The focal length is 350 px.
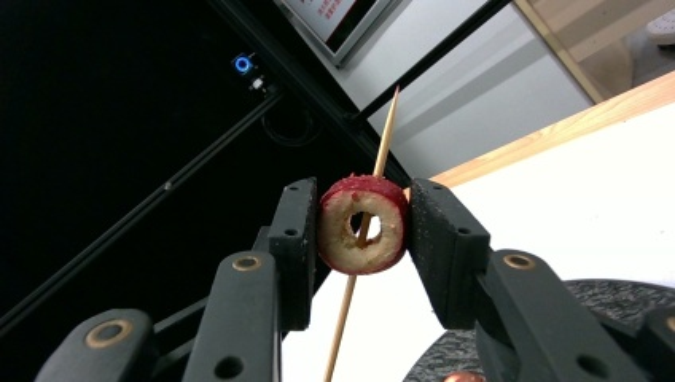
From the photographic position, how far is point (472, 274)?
0.246 ft

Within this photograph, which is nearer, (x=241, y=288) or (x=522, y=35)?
(x=241, y=288)

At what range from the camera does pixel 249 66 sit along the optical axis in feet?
4.913

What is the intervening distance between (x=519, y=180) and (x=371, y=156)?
1.199 metres

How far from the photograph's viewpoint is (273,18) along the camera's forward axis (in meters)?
1.488

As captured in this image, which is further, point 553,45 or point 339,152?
point 339,152

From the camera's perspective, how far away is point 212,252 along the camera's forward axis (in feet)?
4.094

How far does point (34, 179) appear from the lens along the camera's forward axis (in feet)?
3.375

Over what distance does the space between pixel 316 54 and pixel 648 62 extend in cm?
148.7

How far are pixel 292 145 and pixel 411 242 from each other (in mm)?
1447

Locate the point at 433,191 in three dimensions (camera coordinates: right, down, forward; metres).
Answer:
(0.027, 0.000, 0.095)

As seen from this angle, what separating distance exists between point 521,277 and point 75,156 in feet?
4.436

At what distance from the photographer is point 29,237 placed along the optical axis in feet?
3.253

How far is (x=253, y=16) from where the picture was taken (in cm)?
143.3

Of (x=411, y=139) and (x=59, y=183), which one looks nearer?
(x=59, y=183)

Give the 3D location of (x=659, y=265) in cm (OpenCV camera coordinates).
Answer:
(17.7, 4.1, 18.8)

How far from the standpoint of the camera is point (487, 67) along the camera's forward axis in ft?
4.461
